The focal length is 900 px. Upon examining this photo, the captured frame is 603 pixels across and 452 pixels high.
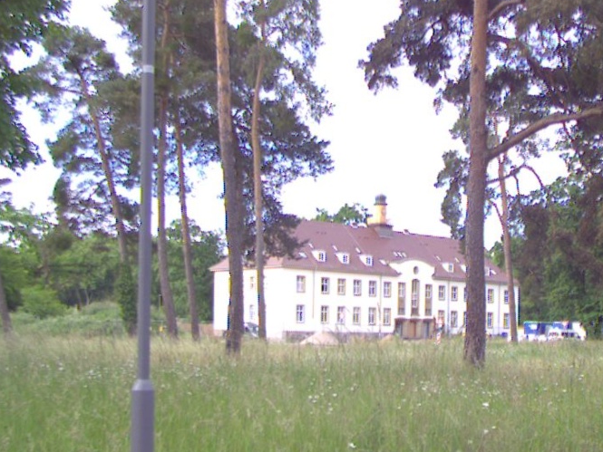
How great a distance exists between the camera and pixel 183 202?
5225 centimetres

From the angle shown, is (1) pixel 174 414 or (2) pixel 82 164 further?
(2) pixel 82 164

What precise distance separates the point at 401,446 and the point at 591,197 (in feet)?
48.9

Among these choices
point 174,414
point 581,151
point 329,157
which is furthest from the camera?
point 329,157

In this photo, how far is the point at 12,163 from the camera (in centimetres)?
1946

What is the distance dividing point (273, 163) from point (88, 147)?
11.3m

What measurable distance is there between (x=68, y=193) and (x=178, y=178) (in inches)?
387

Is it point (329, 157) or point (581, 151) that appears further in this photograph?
point (329, 157)

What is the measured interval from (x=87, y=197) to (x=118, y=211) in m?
4.00

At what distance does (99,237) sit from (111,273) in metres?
5.49

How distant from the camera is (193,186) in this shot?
57241 millimetres

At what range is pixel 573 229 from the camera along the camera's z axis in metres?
17.4

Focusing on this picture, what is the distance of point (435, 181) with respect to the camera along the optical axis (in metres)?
68.2

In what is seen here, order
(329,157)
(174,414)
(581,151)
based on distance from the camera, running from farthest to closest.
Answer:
(329,157) → (581,151) → (174,414)

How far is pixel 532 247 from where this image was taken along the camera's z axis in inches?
735

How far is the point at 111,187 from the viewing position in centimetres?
5625

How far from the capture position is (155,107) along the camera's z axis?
4617 millimetres

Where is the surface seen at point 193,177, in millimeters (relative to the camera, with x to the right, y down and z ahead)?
(-6601, -2815, 57875)

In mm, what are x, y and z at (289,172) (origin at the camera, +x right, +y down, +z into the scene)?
(-603, -3123, 57493)

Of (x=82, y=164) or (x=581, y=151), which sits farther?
(x=82, y=164)

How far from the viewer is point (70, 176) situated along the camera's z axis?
57.0 meters

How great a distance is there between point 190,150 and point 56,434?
147 feet

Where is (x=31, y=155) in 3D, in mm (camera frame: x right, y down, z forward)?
(-5432, -1327, 19140)
